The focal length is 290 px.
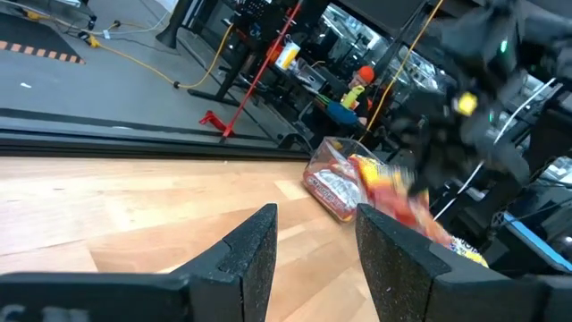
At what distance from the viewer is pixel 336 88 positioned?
243.6cm

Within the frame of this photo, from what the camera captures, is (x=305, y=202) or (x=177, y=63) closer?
(x=305, y=202)

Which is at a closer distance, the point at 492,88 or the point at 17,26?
the point at 492,88

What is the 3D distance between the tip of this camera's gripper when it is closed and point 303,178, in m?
0.461

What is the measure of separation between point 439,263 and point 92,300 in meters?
0.063

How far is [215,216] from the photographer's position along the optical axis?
0.354m

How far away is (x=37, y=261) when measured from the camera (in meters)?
0.202

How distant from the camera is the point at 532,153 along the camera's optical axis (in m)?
0.538

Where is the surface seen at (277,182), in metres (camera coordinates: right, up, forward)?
(-0.020, -0.034, 0.523)

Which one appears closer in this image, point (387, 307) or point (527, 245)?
point (387, 307)

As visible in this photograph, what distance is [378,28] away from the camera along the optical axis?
3262 millimetres

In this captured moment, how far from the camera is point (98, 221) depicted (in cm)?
25.4

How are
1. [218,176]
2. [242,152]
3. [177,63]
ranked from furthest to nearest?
[177,63], [242,152], [218,176]

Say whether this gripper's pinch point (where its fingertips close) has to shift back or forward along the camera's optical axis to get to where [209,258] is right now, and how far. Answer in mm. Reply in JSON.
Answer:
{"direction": "back", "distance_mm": 45}

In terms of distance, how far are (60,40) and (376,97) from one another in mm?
2801

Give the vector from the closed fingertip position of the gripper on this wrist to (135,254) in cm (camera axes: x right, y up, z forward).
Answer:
(-14.4, -6.0, 14.2)

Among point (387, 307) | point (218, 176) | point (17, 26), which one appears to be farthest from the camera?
point (17, 26)

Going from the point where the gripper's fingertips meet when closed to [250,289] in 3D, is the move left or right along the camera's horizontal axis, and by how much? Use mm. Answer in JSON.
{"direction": "left", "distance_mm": 19}

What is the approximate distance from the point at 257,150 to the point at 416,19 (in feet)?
11.068

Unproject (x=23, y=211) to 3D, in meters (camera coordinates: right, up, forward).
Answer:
(-0.205, -0.037, 0.222)

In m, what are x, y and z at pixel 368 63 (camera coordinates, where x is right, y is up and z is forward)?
(0.919, 1.149, 3.314)

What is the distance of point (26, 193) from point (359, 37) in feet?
11.515

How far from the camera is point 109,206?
0.895ft

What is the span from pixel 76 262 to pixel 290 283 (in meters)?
0.215

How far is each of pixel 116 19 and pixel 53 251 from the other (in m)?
3.507

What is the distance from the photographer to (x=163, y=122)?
2061mm

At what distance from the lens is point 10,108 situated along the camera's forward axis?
1375mm
